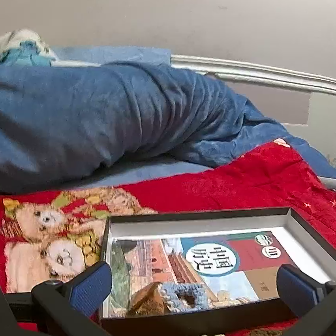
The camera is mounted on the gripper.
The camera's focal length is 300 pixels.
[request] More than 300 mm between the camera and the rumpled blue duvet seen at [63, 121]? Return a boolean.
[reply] True
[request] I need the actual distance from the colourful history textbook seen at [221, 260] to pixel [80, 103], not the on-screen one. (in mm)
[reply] 445
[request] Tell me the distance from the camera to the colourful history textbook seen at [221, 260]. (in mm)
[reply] 404
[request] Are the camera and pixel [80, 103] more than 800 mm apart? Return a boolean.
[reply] False
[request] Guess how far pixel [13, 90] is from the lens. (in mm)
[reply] 566
